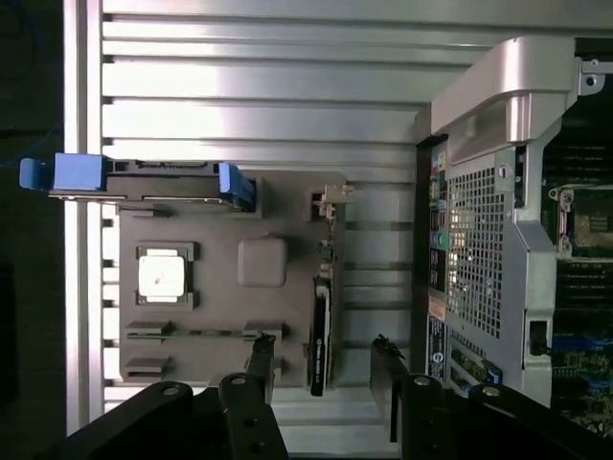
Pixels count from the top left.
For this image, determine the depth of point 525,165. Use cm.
~22.4 centimetres
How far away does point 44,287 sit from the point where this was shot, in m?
~1.215 metres
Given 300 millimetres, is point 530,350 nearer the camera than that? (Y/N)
Y
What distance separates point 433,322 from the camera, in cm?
~36.3 centimetres
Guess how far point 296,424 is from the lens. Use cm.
~37.9 centimetres
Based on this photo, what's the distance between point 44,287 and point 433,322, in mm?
~1297 millimetres
